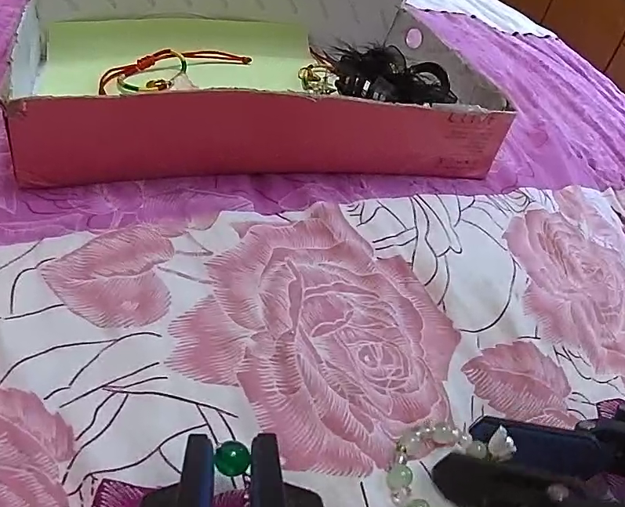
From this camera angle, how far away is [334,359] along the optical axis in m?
0.169

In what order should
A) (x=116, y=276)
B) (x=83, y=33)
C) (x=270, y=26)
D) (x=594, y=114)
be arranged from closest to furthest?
(x=116, y=276)
(x=83, y=33)
(x=270, y=26)
(x=594, y=114)

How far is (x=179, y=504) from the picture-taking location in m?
0.082

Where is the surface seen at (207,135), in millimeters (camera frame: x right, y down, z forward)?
(-43, -52, 200)

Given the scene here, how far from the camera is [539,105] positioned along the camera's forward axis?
0.465m

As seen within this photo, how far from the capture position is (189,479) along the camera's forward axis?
90 millimetres

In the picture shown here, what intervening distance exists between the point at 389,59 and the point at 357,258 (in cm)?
14.1

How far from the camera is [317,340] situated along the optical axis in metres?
0.173

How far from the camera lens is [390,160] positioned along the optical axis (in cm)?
25.3

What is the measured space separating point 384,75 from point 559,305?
157 mm

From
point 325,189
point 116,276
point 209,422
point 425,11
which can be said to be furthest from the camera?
point 425,11

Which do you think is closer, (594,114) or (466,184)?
(466,184)

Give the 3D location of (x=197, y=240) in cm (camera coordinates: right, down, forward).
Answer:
(-4.6, -0.6, 19.0)

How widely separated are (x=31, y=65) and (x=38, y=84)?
0.047 ft

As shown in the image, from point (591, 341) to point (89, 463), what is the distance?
0.773 feet

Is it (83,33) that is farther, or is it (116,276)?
(83,33)

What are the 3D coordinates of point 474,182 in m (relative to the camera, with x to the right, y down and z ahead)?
(0.102, -0.047, 0.290)

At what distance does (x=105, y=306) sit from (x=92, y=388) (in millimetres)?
33

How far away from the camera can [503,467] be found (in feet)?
0.434

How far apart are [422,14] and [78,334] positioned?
65.3 centimetres

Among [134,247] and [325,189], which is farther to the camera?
[325,189]

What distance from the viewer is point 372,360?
0.175m

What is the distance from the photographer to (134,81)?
0.870 feet
